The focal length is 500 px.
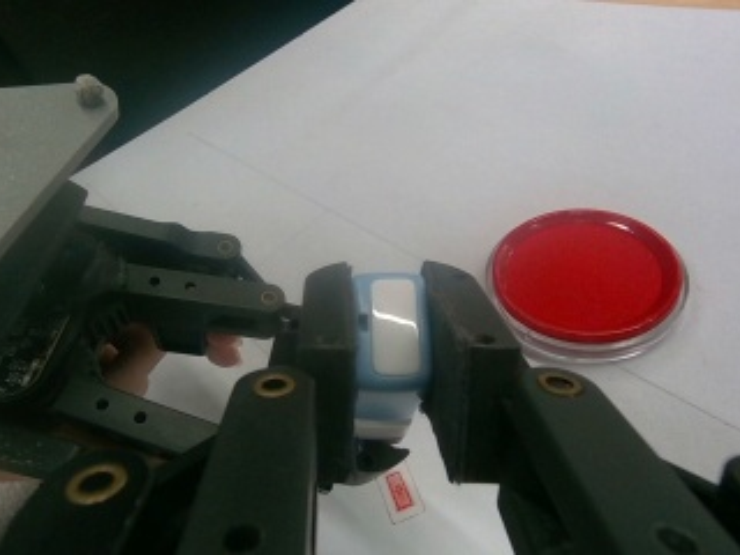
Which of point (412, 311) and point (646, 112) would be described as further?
point (646, 112)

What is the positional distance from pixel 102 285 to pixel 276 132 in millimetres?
288

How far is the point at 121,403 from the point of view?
0.394ft

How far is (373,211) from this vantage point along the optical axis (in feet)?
1.00

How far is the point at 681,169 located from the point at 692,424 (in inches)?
5.75

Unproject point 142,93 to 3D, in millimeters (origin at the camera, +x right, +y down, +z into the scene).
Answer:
(-437, -353, 934)

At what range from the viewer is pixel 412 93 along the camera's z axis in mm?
385

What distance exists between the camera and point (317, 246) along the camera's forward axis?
0.29m

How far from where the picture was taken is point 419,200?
0.30 m

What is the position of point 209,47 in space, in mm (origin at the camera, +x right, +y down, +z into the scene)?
(-310, -443, 945)

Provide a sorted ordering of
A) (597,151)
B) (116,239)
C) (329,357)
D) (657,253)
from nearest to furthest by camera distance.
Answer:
(329,357) → (116,239) → (657,253) → (597,151)

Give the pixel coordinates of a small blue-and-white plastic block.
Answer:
(389, 348)

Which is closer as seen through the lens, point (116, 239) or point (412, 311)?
point (412, 311)

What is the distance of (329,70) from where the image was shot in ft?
1.46

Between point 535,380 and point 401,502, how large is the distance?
0.440 feet

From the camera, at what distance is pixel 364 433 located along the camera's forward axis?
0.11 metres

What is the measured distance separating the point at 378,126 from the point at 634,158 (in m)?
0.17

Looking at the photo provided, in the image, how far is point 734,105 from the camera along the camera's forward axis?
29.5 centimetres
